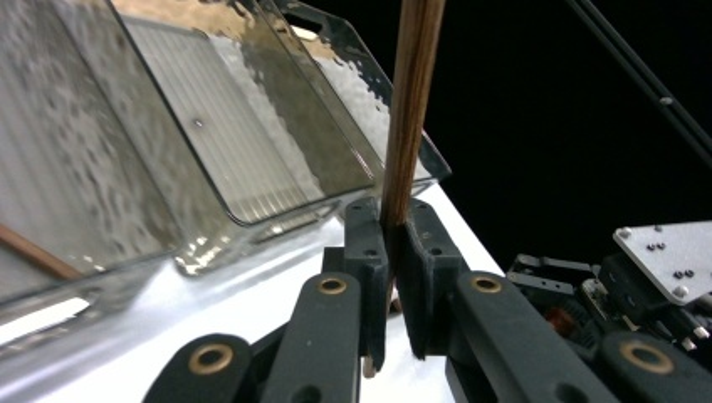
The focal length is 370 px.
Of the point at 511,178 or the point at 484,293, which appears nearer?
the point at 484,293

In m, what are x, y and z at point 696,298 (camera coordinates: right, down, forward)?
(0.190, 0.054, 0.202)

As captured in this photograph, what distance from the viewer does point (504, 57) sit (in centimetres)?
108.2

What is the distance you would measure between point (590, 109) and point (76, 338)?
118.4cm

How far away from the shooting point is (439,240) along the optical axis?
8.4cm

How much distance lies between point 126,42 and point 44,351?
174 mm

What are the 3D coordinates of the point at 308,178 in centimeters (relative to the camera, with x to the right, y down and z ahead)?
(-4.8, -2.3, 36.7)

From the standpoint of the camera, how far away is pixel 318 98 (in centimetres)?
34.0

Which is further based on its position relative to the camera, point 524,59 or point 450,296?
point 524,59

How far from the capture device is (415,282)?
84mm

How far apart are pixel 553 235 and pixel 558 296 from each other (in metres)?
0.973

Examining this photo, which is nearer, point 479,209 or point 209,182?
point 209,182

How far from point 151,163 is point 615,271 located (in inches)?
12.36

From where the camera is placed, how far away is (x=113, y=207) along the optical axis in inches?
8.04

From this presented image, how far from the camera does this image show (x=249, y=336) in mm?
248

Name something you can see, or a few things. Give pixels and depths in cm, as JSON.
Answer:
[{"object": "stick", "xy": [412, 109], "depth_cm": 7.6}]

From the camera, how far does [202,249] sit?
21.9cm

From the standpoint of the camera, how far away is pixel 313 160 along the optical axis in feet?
1.162
